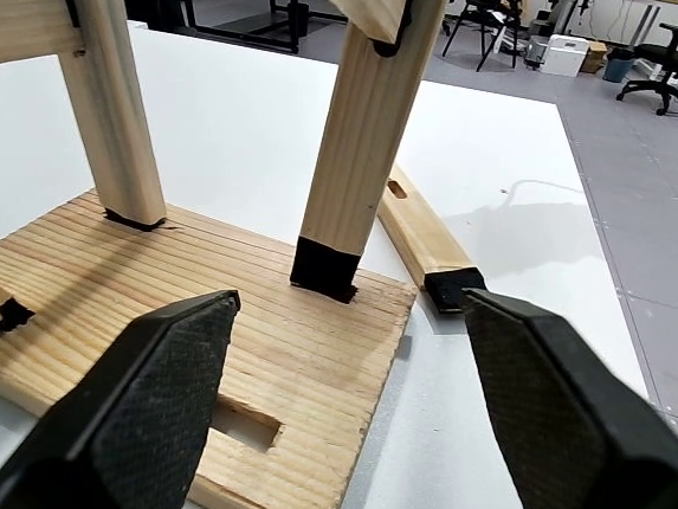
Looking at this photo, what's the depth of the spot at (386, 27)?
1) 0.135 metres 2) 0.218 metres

1

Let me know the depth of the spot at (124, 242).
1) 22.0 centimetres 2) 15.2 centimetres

1

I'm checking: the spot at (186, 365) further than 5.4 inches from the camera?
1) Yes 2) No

2

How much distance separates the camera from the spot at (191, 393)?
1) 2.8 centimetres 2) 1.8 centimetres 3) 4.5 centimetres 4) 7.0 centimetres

4

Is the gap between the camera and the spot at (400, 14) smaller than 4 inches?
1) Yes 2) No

2

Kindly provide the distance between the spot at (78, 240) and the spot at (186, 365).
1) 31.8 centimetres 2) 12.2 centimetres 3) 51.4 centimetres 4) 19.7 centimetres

4

